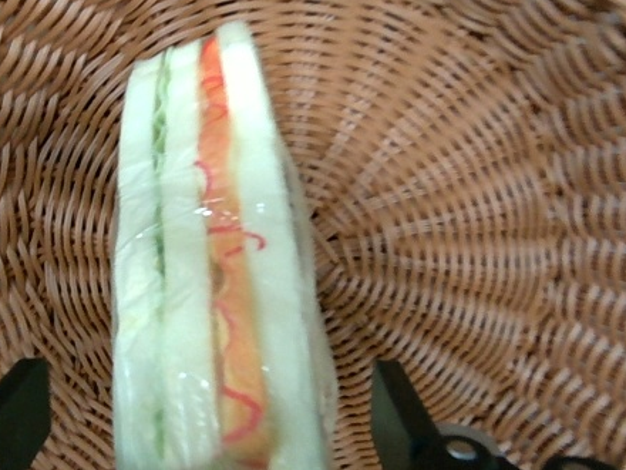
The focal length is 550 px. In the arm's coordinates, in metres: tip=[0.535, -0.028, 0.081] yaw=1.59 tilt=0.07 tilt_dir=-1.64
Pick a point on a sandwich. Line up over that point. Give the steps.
Sandwich: at (216, 299)
Where the gripper would land: (214, 369)
Error right in the image: about 0.005 m
Error up in the image: about 0.030 m
Image right, in the arm's axes = (cos(yaw), sin(yaw)) = (cos(1.59), sin(1.59)) = (-0.019, 1.000)
Image up, in the arm's axes = (-sin(yaw), cos(yaw)) = (-1.000, -0.019)
Move = error right * image right + error up * image up = 0.005 * (-0.019, 1.000) + 0.030 * (-1.000, -0.019) = (-0.030, 0.004) m
Target = tip + move = (0.535, -0.028) + (-0.030, 0.004) = (0.505, -0.024) m
Distance to move = sqrt((-0.030)^2 + 0.004^2) = 0.030 m
Lined up already (within 0.02 m)? 0.030 >= 0.02, so no
